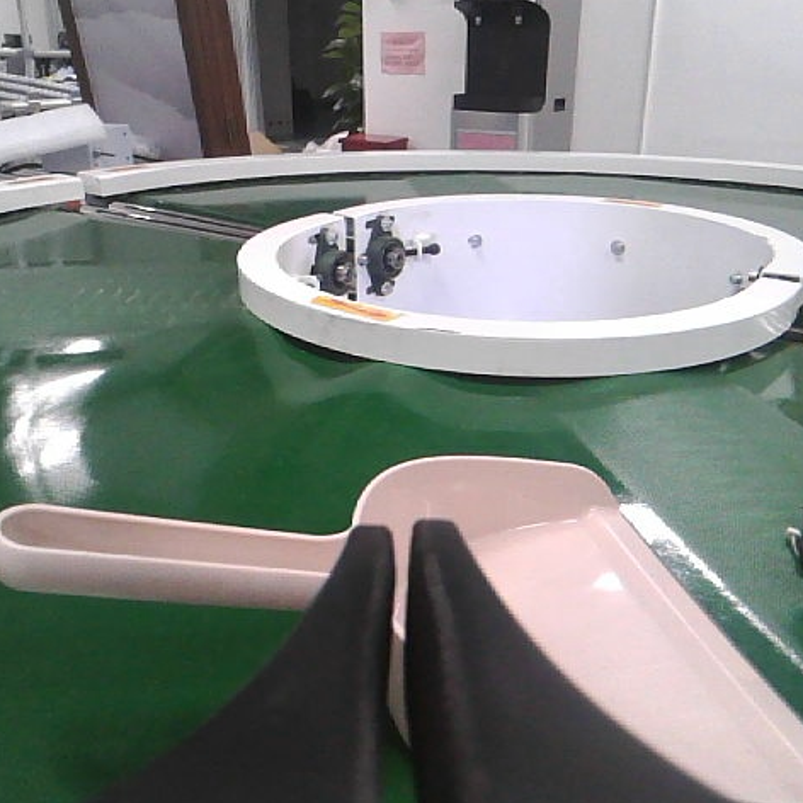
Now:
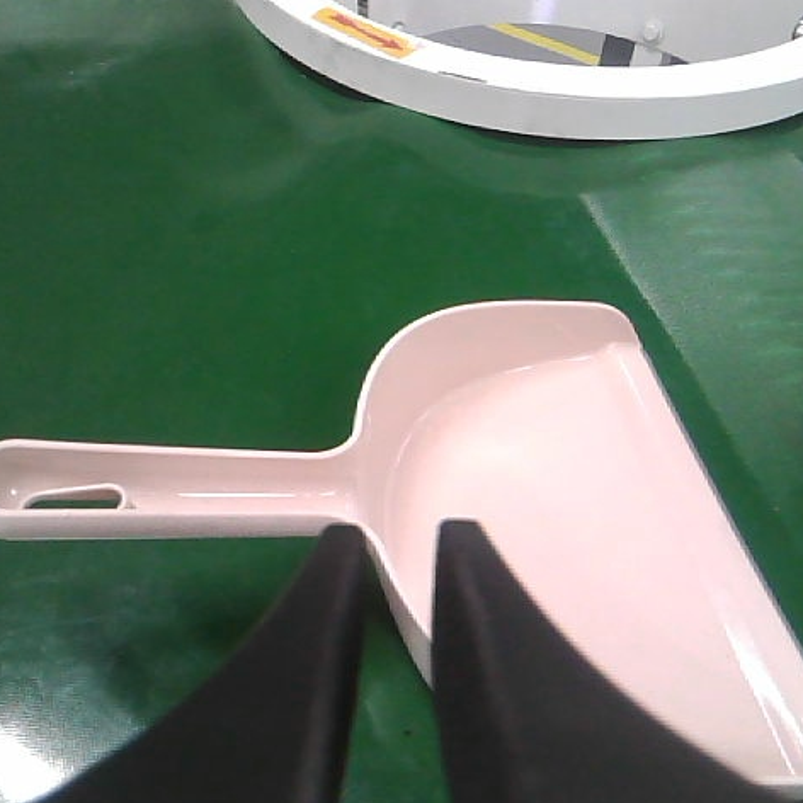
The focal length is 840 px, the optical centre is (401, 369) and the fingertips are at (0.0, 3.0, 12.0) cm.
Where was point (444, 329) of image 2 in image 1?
[432, 475]
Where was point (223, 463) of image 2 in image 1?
[226, 543]
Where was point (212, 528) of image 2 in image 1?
[215, 586]
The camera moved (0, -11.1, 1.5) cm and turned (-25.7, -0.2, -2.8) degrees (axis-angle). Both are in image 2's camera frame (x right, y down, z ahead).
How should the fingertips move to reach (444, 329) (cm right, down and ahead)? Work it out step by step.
In image 1: (432, 475)
Lens distortion: small
Corrected for the turn = (432, 475) rotated by (25.7, 0.2, 2.8) degrees = (441, 90)
Disparity in y = 90 - 329 = -239 px
Pixels from centre = 90 - 369 = -279 px
Depth = (focal length · move down - pixels from centre · move ahead) / disparity = (840 · (-11.1) - (-279) · 1.5) / (-239) = (-9324 - (-418.5)) / (-239) = -8905.5 / (-239) = 37.3 cm
Right of the camera = (x - centre x) · depth / focal length = (444 - 401) · 37.3 / 840 = 1.9 cm
Down from the camera = (y - centre y) · depth / focal length = (329 - 369) · 37.3 / 840 = -1.8 cm
Offset = (right, down, depth) - fingertips = (1.9, -1.8, 37.3) - (0.0, 3.0, 12.0) = (1.9, -4.8, 25.3) cm
Between the fingers? no
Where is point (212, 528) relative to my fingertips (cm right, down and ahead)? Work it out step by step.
In image 1: (215, 586)
Lens distortion: small
Corrected for the turn = (215, 586) rotated by (25.7, 0.2, 2.8) degrees = (219, 193)
Disparity in y = 193 - 528 = -335 px
Pixels from centre = 193 - 369 = -176 px
Depth = (focal length · move down - pixels from centre · move ahead) / disparity = (840 · (-11.1) - (-176) · 1.5) / (-335) = (-9324 - (-264)) / (-335) = -9060 / (-335) = 27.0 cm
Right of the camera = (x - centre x) · depth / focal length = (212 - 401) · 27.0 / 840 = -6.1 cm
Down from the camera = (y - centre y) · depth / focal length = (528 - 369) · 27.0 / 840 = 5.1 cm
Offset = (right, down, depth) - fingertips = (-6.1, 5.1, 27.0) - (0.0, 3.0, 12.0) = (-6.1, 2.1, 15.0) cm
Between the fingers? no
